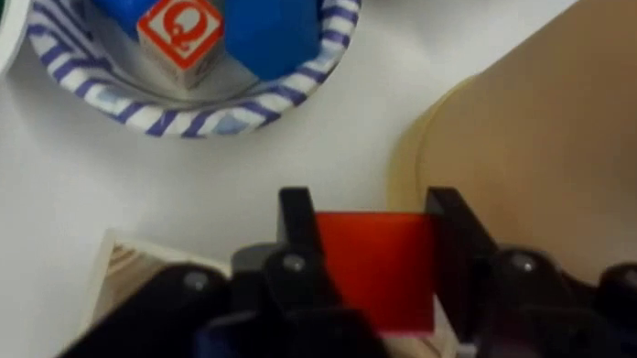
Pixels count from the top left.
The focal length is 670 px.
* **the surface at (407, 46) depth beyond the surface at (298, 89):** 2.1 inches
* **depth to the surface at (0, 256):** 11.1 inches
* **closest to lens, the surface at (558, 345) or the surface at (441, 72):** The surface at (558, 345)
